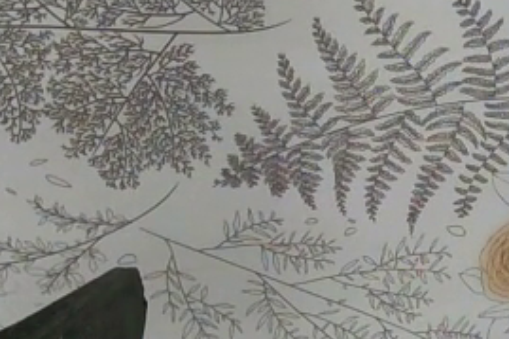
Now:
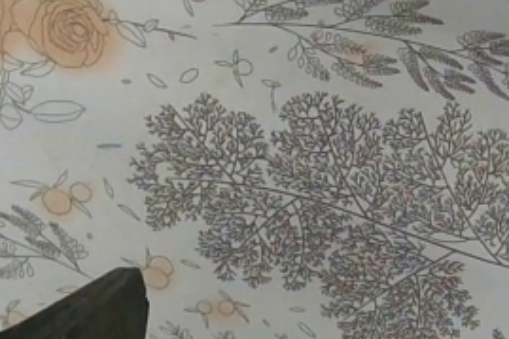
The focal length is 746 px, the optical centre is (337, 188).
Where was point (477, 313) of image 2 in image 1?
[228, 95]
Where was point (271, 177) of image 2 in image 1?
out of view
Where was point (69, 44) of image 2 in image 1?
out of view
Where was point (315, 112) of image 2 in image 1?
out of view
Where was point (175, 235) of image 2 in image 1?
out of view
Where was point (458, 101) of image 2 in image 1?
out of view
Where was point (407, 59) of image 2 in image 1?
out of view
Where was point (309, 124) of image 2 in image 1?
out of view
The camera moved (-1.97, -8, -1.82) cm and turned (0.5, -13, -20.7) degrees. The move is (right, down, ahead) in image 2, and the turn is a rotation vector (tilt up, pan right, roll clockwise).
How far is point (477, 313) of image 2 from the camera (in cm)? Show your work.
In image 1: (228, 95)
Lens distortion: small
Corrected for the turn = (228, 95) rotated by (-0.5, 13, 20.7) degrees = (433, 100)
Parallax in y = 100 - 313 = -213 px
Pixels from centre = 100 - 188 = -88 px
Depth = (focal length * move down - pixels from centre * move ahead) / parallax = (746 * (-8) - (-88) * (-1.82)) / (-213) = (-5968 - 160.16) / (-213) = -6128.16 / (-213) = 28.8 cm
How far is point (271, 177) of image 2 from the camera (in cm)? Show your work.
In image 1: out of view, so can't triangulate
Depth by eye ~ 27.4 cm
